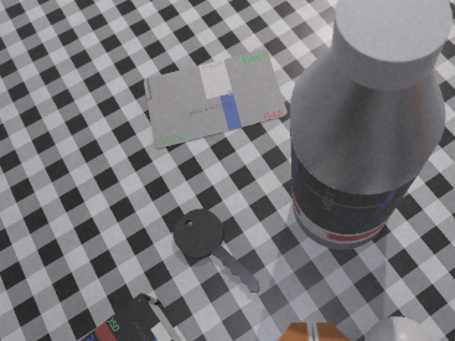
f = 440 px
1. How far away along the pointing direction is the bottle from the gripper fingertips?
1.4cm
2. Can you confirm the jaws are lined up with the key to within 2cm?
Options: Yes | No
No
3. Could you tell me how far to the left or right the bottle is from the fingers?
1.7cm to the right
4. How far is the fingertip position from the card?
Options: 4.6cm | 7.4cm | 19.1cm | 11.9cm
19.1cm
